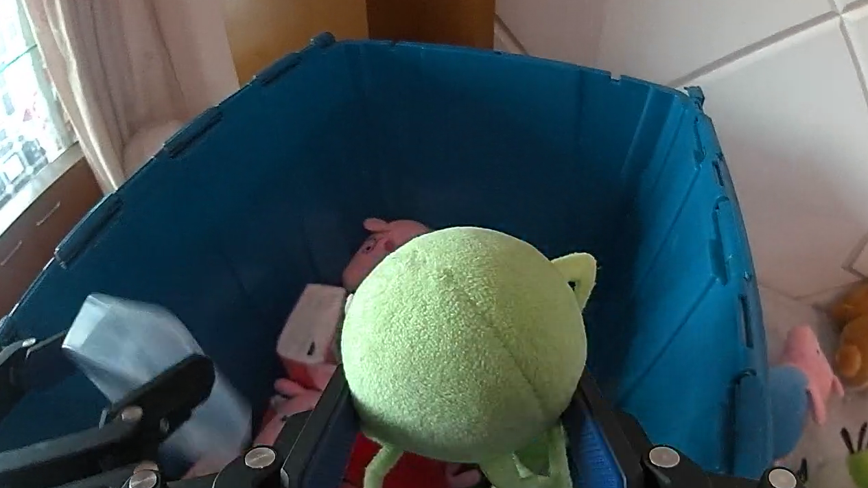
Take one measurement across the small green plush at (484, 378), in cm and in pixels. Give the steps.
Real size ≈ 5.7 cm
Edges: (343, 363), (575, 388)
Apparent size = sqrt((575 - 343)^2 + (388 - 363)^2) = 233 px
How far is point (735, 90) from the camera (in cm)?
42.0
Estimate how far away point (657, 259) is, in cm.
30.3
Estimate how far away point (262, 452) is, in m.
0.074
